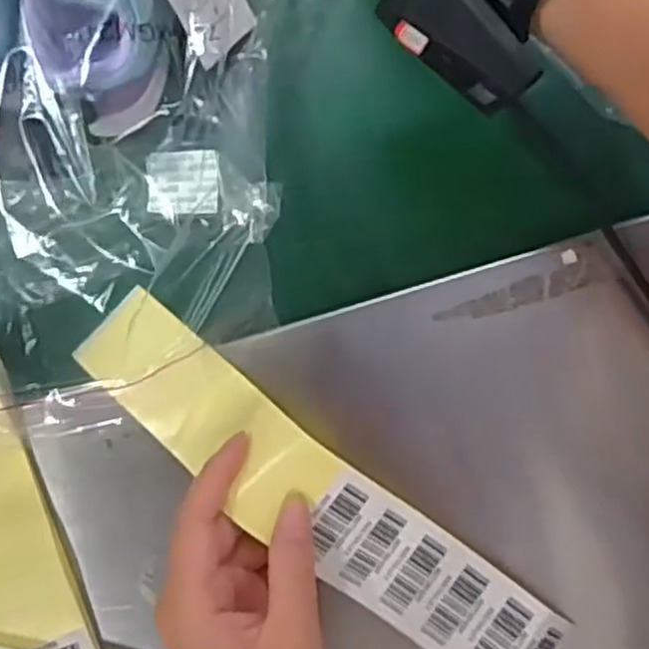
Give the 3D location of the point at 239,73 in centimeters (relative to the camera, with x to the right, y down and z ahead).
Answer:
(-4.5, -13.5, 39.0)

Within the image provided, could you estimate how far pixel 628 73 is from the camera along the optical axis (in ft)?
0.969

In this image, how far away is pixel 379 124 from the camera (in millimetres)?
410

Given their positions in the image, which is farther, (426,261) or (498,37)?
(426,261)

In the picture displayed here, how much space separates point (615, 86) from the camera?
0.301 metres

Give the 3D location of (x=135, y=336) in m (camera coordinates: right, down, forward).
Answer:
(-0.101, 0.006, 0.394)

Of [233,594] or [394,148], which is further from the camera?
[394,148]

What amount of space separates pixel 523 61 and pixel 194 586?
0.258 metres

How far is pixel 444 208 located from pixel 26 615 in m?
0.303

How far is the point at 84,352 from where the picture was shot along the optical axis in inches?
15.30

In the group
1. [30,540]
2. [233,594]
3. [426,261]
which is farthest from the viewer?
[426,261]

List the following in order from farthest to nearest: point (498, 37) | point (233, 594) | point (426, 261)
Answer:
point (426, 261) > point (233, 594) > point (498, 37)

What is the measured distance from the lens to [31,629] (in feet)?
1.227

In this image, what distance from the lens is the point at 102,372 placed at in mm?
383

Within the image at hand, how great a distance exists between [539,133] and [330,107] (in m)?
0.116

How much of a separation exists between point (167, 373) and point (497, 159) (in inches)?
8.45

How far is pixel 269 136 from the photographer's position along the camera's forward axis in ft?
1.302

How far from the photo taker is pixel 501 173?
40.9 centimetres

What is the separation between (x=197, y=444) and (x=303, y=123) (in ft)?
0.590

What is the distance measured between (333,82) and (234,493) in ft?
0.736

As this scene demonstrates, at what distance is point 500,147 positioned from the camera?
1.338ft

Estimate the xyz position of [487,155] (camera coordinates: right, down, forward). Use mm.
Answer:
(92, -95, 410)
